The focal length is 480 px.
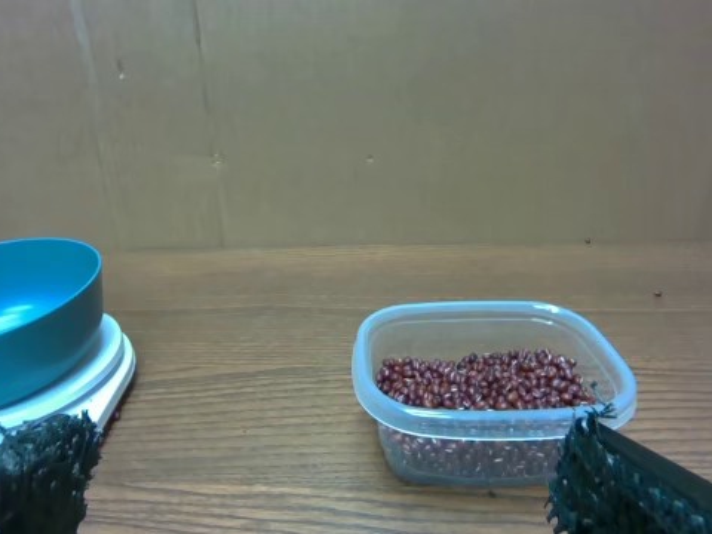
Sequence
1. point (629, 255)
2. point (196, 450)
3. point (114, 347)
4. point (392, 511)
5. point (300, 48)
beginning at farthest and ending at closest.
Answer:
point (629, 255), point (300, 48), point (114, 347), point (196, 450), point (392, 511)

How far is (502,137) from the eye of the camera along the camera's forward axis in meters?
0.581

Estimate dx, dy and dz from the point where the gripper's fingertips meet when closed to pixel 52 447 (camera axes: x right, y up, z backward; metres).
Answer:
(-0.046, 0.004, 0.016)

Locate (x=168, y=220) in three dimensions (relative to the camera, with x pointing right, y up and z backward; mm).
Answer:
(-248, 62, -625)

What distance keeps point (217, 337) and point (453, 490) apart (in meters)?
0.251

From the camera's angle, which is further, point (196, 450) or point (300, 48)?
point (300, 48)

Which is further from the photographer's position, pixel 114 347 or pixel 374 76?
pixel 374 76

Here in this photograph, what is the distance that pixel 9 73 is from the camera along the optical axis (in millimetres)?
545

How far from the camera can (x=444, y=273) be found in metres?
0.556

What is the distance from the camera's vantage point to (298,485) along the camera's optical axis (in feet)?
0.985

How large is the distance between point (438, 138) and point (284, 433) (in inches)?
15.49

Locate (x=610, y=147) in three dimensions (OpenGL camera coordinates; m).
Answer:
(0.303, 0.142, -0.587)

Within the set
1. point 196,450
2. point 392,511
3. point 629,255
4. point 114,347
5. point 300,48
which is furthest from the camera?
point 629,255

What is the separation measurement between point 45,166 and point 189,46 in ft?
0.814

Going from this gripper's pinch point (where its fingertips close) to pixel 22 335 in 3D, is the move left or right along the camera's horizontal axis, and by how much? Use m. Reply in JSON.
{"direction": "left", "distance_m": 0.197}

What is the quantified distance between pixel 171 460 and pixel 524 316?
0.864ft

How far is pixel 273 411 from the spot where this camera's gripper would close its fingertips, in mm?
280

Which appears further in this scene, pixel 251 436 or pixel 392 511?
pixel 251 436

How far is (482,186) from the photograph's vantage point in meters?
0.607

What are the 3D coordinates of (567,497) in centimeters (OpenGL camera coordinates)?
(4.1, -4.5, -9.6)

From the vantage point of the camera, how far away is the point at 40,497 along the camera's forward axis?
0.076 meters

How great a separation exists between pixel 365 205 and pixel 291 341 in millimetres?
241

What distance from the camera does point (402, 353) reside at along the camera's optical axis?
356 millimetres

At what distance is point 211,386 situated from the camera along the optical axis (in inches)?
15.14

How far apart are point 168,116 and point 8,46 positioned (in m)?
0.195

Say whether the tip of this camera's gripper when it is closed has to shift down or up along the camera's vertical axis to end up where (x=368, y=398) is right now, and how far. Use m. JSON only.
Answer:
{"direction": "down", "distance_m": 0.038}

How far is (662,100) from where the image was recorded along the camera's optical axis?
0.563m
